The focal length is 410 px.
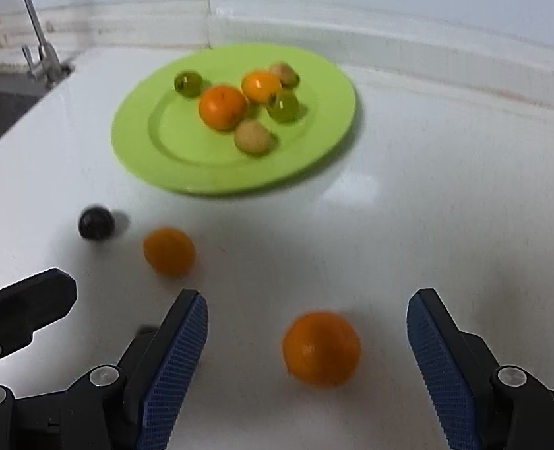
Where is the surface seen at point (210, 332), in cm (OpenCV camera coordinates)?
(-4.0, 6.5, 23.7)

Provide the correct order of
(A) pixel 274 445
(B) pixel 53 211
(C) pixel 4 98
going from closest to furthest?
(A) pixel 274 445, (B) pixel 53 211, (C) pixel 4 98

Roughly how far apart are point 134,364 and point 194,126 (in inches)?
11.67

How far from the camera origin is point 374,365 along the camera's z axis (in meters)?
0.215

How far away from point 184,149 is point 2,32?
0.584 meters

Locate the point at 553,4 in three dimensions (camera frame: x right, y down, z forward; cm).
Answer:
(26.1, -20.5, 27.6)

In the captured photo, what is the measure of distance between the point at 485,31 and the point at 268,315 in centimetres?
33.6

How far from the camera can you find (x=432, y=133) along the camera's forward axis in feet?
1.091

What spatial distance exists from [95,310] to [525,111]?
42.1 cm

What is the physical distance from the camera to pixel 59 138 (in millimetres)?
376

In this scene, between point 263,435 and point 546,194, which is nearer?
point 263,435

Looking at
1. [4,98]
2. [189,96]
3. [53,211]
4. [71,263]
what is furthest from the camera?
[4,98]

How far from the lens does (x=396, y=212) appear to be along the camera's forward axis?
28.2 cm

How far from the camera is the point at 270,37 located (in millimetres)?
418

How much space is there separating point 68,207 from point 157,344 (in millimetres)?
266

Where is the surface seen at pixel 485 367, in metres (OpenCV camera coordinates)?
(0.045, 0.033, 0.078)

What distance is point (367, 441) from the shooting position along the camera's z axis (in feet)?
0.618

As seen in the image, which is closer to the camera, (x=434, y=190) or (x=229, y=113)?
(x=434, y=190)

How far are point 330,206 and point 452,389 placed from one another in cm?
21.6

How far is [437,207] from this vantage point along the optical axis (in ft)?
0.919

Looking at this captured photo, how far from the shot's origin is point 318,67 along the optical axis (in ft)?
1.236

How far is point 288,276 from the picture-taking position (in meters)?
0.257

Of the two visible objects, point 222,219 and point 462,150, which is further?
point 462,150
